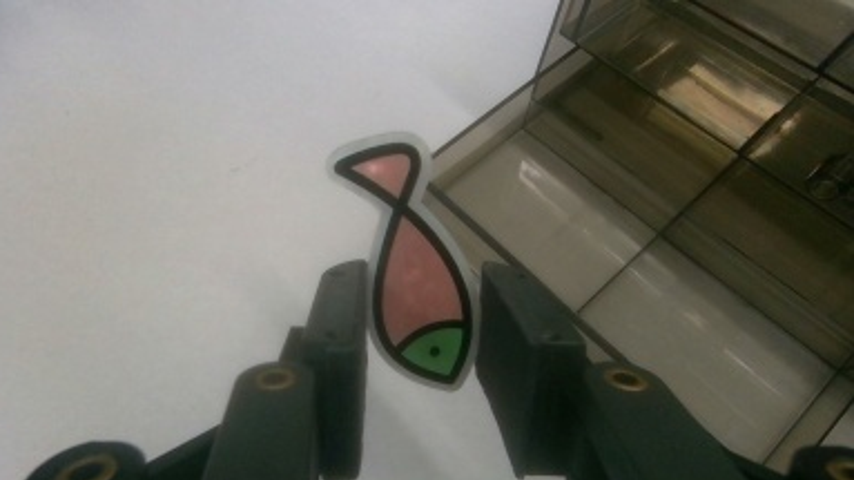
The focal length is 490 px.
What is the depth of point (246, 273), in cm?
18.9
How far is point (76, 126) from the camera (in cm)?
22.5
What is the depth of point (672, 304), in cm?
17.8
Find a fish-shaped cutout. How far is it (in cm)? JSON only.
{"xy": [422, 302], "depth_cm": 9.7}
